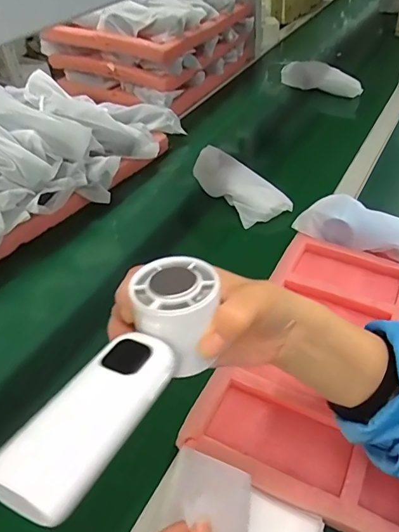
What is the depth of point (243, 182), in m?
0.730
